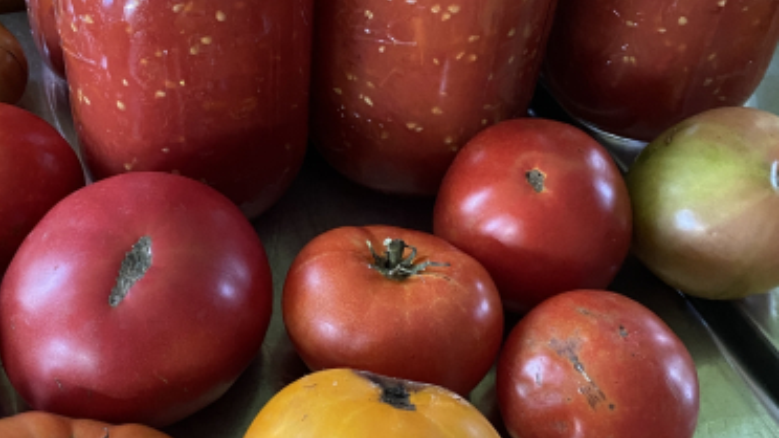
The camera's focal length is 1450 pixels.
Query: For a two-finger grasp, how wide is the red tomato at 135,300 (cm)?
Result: 9.3cm
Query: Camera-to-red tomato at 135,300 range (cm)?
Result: 46.8cm
